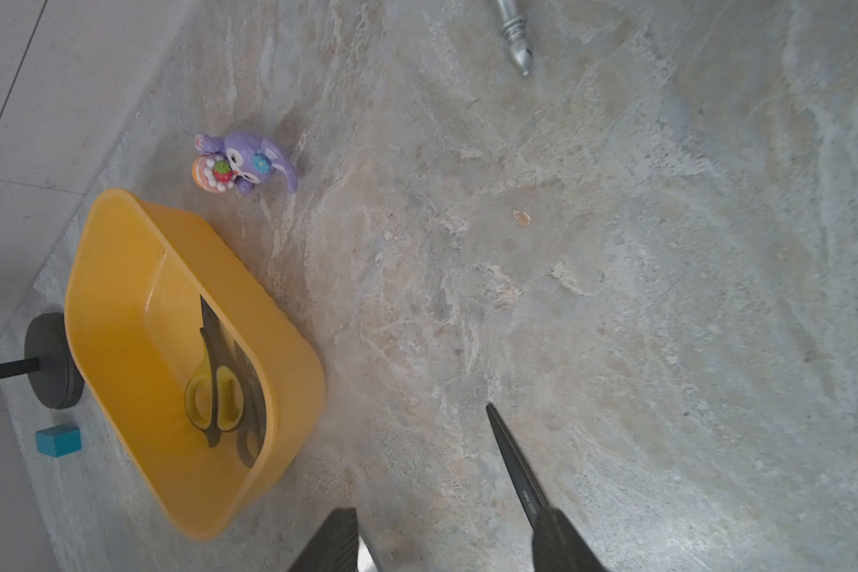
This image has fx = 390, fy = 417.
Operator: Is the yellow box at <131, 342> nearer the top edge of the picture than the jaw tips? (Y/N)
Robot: Y.
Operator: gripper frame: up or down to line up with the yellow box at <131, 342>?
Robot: In the tool frame, the vertical direction toward the yellow box at <131, 342> is down.
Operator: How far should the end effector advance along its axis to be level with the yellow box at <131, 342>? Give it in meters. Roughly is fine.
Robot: Approx. 0.25 m.
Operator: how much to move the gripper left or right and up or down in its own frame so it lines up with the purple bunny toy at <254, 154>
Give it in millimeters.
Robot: The gripper should go 140 mm to the left and 51 mm up.
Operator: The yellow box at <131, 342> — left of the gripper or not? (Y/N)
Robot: Y.
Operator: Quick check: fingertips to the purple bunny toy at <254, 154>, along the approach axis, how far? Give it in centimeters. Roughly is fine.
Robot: 23 cm or so.
